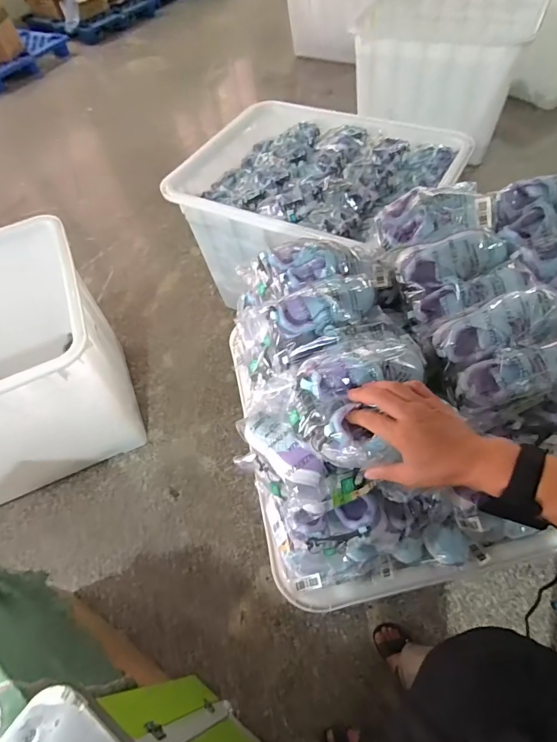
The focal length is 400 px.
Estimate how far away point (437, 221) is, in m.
0.689
